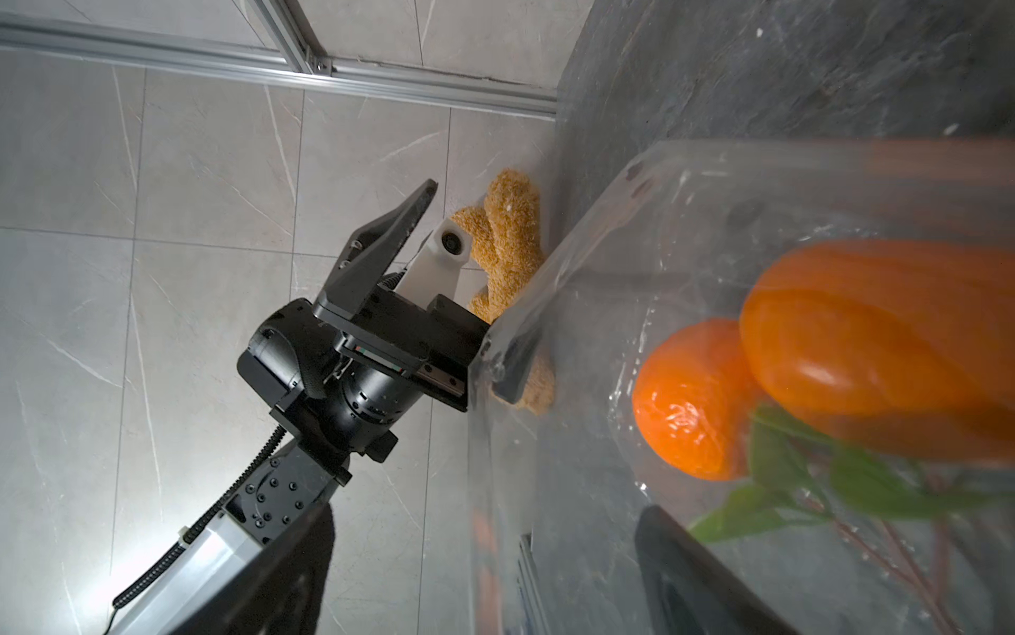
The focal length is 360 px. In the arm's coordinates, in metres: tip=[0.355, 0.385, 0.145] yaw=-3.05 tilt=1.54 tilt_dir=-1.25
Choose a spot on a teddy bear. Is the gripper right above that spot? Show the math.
Teddy bear: pixel (502, 226)
Where the gripper would land: (921, 551)
Error right in the picture ≈ -0.103 m
Error up in the picture ≈ 0.375 m
Picture right, in the arm's axes = (cos(yaw), sin(yaw)) = (cos(-3.05), sin(-3.05)) = (-0.996, -0.091)
Picture up, in the arm's axes = (-sin(yaw), cos(yaw)) = (0.091, -0.996)
Move = error right × picture right + error up × picture up = -0.103 × (-0.996, -0.091) + 0.375 × (0.091, -0.996) = (0.137, -0.364) m
Goal = tip + move = (0.355, 0.385) + (0.137, -0.364) = (0.492, 0.021) m
Distance to move = √(0.137² + (-0.364)²) = 0.389 m
Lined up (within 0.02 m)? 0.389 ≥ 0.02, so no
